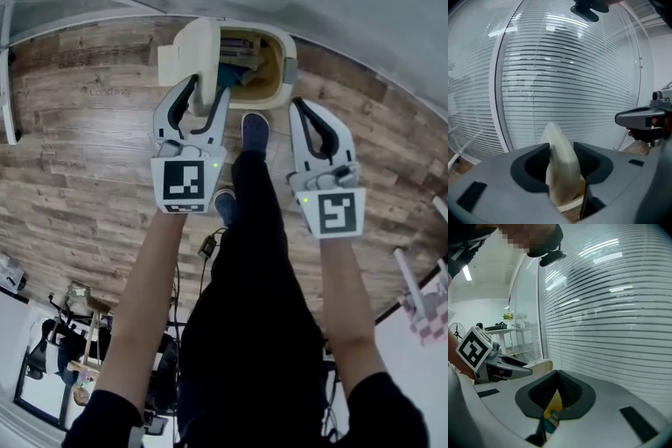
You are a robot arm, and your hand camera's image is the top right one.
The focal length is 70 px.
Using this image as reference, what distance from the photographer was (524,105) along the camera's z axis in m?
0.257

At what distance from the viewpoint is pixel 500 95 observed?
21.5 cm

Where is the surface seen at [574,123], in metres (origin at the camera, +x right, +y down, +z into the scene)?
(0.076, 0.061, 0.335)

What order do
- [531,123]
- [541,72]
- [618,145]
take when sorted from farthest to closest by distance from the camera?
1. [618,145]
2. [531,123]
3. [541,72]

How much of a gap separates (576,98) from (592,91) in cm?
9.1

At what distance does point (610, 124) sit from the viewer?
1.356 feet

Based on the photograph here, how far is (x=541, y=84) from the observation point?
24.3 cm

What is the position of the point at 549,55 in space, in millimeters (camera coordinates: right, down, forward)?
(-40, -217, 206)

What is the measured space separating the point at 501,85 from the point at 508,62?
0.324 ft

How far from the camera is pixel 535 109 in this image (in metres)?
0.271

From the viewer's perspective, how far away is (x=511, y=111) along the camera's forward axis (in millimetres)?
252

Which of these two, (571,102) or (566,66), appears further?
(571,102)

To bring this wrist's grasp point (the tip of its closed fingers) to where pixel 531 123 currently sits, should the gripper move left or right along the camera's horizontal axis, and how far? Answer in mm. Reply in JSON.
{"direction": "left", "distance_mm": 142}

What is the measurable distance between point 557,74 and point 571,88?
80 mm

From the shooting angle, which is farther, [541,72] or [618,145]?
[618,145]

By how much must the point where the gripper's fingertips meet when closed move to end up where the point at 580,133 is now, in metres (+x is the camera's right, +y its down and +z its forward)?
(0.112, 0.075, 0.259)

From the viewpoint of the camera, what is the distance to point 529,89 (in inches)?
9.46

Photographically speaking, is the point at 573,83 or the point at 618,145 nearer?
the point at 573,83

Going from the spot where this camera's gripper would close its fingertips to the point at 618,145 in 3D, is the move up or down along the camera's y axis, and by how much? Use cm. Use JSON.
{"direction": "down", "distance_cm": 36.8}

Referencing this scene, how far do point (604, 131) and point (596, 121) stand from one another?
15.2 centimetres

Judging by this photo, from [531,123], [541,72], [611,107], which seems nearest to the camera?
[541,72]

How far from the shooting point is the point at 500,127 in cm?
22.9

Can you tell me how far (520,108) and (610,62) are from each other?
0.510 metres

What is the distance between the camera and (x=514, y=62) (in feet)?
0.614

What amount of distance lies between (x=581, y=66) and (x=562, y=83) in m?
0.113

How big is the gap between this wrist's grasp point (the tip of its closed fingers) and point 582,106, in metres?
0.237

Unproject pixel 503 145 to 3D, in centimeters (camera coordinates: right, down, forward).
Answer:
(-28.0, 16.6, 25.0)
